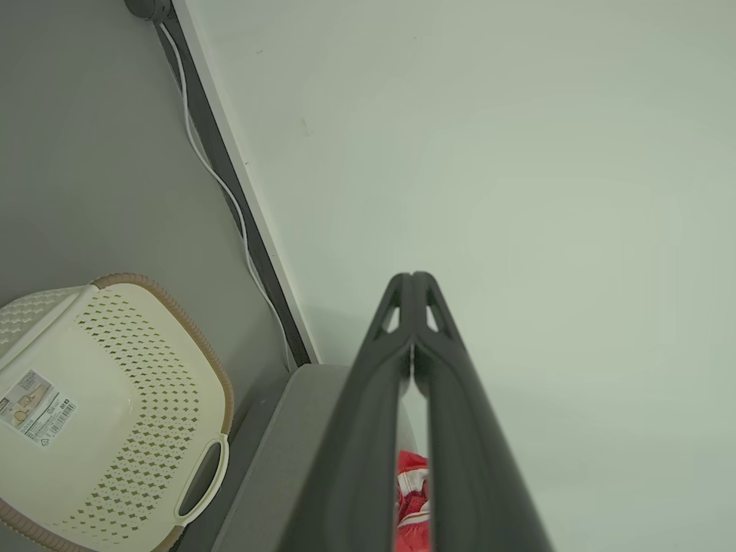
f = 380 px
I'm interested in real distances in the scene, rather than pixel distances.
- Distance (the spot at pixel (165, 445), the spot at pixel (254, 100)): 510 mm
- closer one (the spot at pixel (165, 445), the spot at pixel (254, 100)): the spot at pixel (165, 445)
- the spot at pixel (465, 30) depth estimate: 467 mm
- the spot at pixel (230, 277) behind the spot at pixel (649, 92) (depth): 270 mm
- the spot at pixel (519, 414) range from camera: 905 mm
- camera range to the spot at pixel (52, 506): 420 mm
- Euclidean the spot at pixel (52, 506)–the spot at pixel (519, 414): 873 mm
